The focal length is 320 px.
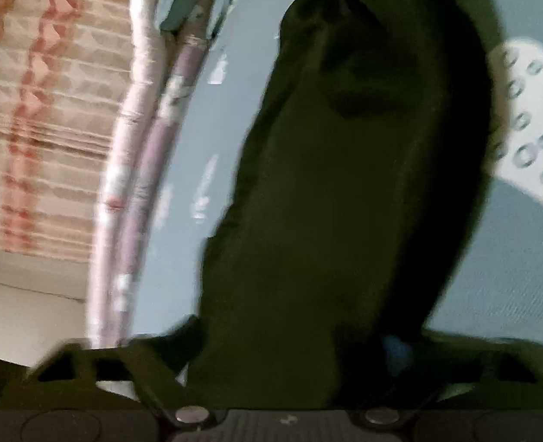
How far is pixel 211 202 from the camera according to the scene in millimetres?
443

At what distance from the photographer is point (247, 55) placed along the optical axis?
0.470m

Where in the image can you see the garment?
[343,165]

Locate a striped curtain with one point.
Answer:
[18, 101]

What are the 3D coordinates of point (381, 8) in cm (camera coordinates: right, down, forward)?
(5.7, -11.7, 14.0)

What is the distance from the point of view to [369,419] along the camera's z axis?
52mm

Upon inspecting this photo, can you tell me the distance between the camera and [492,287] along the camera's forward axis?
0.097 meters

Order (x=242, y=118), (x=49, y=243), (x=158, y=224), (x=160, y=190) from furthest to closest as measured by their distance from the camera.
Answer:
(x=49, y=243)
(x=160, y=190)
(x=158, y=224)
(x=242, y=118)

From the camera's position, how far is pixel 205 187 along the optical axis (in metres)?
0.499

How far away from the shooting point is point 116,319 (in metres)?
1.292

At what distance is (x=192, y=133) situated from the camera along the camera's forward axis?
0.740 m

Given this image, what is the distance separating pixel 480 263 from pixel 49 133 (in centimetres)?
276.7

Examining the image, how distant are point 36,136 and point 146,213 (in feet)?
6.028

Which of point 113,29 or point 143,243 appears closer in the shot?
point 143,243

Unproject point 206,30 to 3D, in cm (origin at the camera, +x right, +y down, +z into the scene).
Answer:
(-20.5, -58.4, 84.7)

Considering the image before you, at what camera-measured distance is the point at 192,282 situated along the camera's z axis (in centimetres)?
45.3

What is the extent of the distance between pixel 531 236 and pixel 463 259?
0.030 m

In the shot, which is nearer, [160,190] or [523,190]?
[523,190]

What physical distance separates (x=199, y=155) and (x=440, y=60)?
0.532 metres
